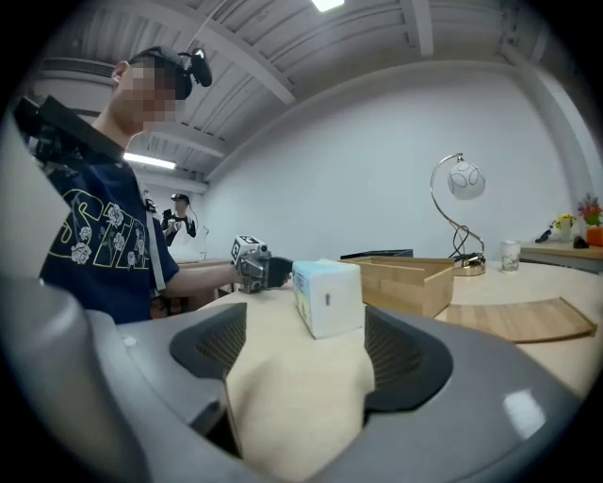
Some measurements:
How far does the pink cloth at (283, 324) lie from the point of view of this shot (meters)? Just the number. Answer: Pink cloth not visible
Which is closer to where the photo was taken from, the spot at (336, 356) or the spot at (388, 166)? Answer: spot at (336, 356)
